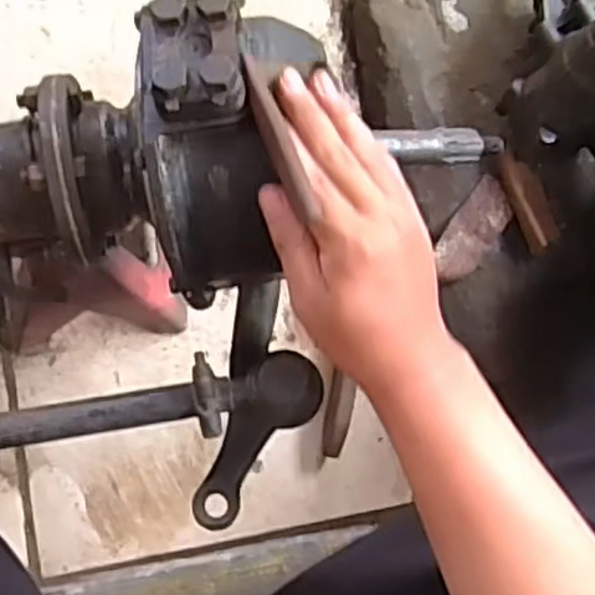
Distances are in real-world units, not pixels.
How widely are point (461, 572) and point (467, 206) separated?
17.56 inches

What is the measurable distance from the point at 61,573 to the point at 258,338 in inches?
14.80

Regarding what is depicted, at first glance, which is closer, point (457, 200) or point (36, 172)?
point (36, 172)

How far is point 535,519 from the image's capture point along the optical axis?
429 millimetres

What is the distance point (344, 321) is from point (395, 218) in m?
0.06

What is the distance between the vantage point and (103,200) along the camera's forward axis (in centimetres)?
49.9

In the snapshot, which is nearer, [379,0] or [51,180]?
[51,180]

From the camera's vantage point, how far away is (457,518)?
1.460 feet

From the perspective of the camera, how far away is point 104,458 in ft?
2.62

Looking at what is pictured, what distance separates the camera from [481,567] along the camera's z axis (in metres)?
0.44

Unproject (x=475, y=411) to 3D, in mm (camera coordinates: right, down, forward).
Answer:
(98, 63, 448)

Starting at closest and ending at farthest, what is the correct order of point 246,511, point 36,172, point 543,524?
point 543,524, point 36,172, point 246,511

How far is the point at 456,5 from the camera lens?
0.84 meters

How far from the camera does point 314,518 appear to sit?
2.655 ft

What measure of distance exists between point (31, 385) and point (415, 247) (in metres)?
0.49

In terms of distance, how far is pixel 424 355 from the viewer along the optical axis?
0.45 m

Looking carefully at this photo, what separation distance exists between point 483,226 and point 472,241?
2.1cm

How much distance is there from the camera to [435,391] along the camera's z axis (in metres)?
0.44

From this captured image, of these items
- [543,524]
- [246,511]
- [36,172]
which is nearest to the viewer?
[543,524]

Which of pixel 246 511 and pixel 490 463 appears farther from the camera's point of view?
pixel 246 511

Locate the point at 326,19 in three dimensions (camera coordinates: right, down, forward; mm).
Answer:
(31, -296, 848)

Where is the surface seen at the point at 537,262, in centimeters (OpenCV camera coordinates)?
(24.4, -3.6, 81.5)

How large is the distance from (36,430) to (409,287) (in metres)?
0.23
